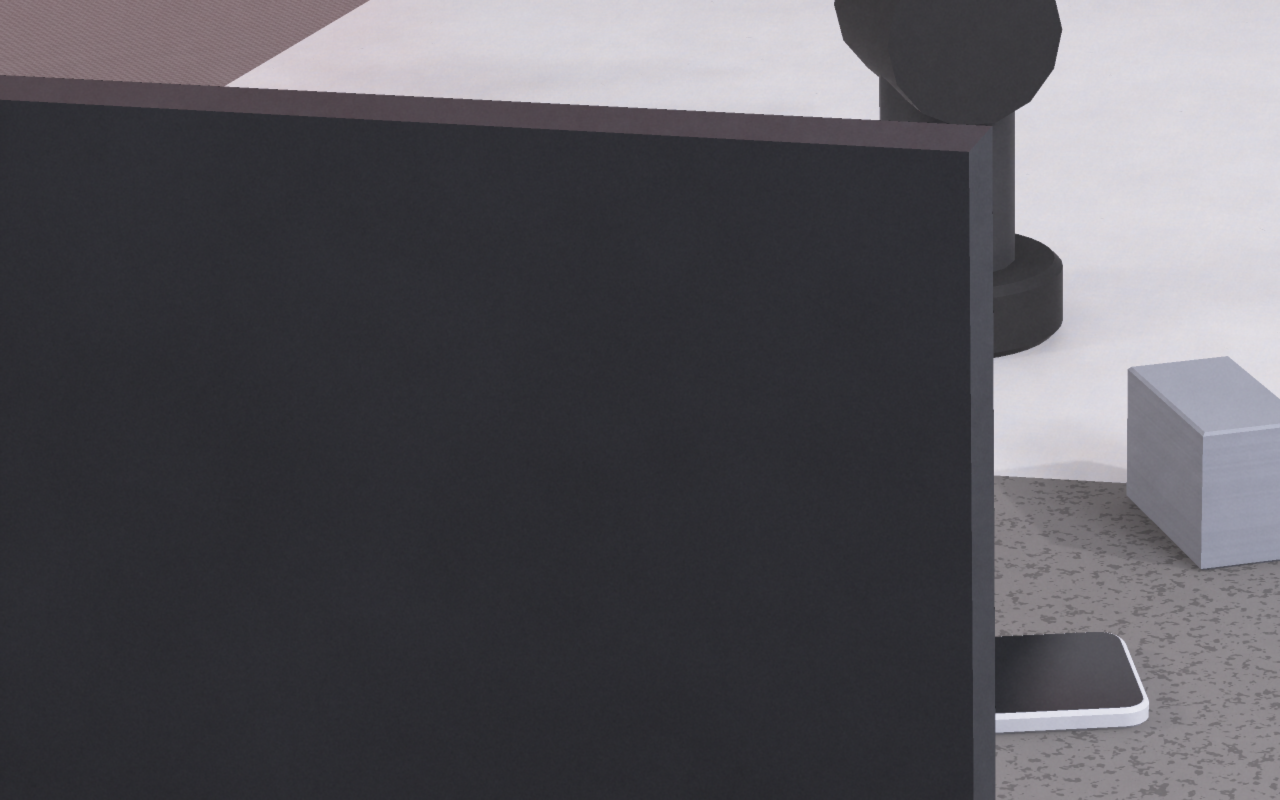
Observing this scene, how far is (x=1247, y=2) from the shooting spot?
7.707 feet

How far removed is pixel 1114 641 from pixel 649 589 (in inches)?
23.70

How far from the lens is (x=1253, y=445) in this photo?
56.45 inches

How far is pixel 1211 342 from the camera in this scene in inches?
67.50

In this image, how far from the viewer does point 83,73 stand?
5.830 meters

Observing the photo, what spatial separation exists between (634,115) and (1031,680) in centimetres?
60.4

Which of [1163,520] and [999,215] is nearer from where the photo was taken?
[1163,520]

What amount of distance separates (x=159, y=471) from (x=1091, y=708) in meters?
0.565

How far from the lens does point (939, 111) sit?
5.463ft

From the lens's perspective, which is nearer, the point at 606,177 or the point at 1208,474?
the point at 606,177

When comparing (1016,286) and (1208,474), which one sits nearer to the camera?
(1208,474)

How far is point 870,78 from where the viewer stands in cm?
220.2

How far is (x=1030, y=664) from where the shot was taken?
4.420ft

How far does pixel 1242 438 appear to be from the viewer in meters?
1.432

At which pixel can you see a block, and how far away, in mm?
(1206, 459), 1431 mm

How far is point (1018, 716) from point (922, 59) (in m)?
0.439

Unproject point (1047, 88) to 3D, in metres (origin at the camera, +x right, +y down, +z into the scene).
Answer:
(0.242, -0.185, 2.164)

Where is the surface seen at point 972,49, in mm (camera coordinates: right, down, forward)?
(151, -159, 1659)
